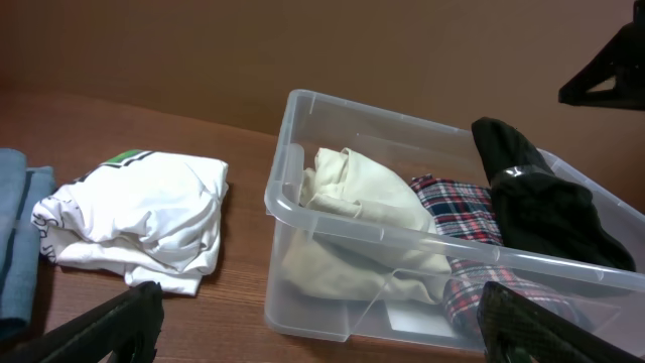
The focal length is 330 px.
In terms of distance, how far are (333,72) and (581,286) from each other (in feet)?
1.488

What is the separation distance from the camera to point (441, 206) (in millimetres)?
404

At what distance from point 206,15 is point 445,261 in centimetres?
50.0

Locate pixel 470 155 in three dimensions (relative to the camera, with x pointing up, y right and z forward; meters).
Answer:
(0.038, 0.208, 0.464)

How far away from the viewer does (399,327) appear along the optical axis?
27.6 cm

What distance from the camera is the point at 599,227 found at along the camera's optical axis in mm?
305

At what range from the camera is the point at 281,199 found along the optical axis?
8.00 inches

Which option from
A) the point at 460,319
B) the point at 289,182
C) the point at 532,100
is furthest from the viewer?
the point at 532,100

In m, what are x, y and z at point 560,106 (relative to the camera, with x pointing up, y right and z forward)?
(0.144, 0.450, 0.614)

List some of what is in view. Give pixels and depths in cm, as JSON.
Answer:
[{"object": "black garment", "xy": [544, 213], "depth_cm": 32.9}]

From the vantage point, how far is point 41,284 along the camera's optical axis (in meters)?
0.258

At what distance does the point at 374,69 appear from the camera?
562 millimetres

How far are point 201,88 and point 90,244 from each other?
360mm

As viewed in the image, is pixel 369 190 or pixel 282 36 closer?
pixel 369 190

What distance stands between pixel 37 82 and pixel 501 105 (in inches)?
32.25

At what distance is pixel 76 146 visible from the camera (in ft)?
1.411

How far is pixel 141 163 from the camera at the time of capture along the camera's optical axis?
0.365m

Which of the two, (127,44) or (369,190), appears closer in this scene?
(369,190)
